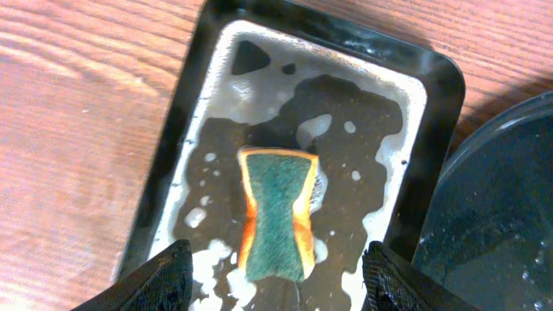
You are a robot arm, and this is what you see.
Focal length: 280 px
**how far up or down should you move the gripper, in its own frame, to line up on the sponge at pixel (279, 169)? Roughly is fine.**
Down 2 centimeters.

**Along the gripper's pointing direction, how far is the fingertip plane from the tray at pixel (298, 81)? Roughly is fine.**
15 centimeters.

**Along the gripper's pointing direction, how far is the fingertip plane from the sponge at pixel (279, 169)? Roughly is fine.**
10 centimeters.

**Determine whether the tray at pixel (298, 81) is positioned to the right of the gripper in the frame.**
yes

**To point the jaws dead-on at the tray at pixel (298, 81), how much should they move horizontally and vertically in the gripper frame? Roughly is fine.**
Right 2 centimeters and up 3 centimeters.

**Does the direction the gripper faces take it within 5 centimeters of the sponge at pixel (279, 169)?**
yes

